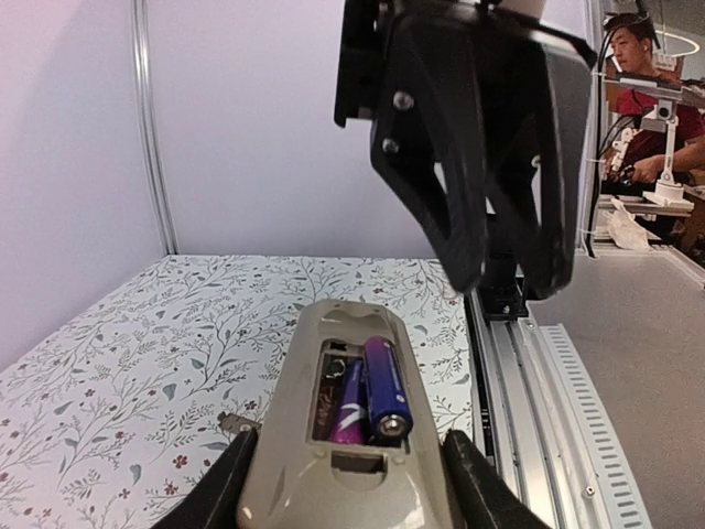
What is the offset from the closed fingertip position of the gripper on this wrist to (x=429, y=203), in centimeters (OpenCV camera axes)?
(2.7, -7.1, 3.2)

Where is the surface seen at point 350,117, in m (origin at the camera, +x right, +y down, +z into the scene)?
(0.001, -0.058, 0.145)

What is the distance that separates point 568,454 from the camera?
0.279 metres

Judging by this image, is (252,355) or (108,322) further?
(108,322)

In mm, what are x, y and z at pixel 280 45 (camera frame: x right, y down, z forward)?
(-147, -455, 703)

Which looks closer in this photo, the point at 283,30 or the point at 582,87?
the point at 582,87

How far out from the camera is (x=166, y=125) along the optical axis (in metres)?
0.821

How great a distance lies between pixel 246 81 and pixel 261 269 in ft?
1.369

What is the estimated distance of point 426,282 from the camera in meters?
0.651

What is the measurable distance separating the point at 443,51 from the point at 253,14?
794 millimetres

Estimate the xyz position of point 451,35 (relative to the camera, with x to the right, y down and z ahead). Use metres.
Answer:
(0.031, -0.067, 0.097)

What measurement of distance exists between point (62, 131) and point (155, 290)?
15.07 inches

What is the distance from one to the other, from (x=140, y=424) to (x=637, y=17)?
1081 mm

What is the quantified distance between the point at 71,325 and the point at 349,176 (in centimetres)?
64.0

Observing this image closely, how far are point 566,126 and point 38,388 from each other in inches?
25.22

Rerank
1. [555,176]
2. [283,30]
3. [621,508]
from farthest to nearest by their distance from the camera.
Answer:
1. [283,30]
2. [621,508]
3. [555,176]

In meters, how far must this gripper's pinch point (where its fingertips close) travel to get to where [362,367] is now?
0.030

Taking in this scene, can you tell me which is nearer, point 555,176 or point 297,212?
point 555,176

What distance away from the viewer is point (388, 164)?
0.137 m

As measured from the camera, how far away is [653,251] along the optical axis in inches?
27.12

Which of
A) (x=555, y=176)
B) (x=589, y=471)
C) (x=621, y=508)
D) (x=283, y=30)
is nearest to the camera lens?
(x=555, y=176)

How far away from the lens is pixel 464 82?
3.69 inches

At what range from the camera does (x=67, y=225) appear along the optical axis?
23.64 inches

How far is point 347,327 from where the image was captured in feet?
0.446

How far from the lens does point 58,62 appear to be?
520 mm

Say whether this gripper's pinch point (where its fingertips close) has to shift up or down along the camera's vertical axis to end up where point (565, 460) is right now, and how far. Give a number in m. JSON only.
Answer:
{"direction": "down", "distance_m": 0.134}

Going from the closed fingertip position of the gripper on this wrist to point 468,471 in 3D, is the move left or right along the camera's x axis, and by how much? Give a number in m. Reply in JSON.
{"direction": "right", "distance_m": 0.026}
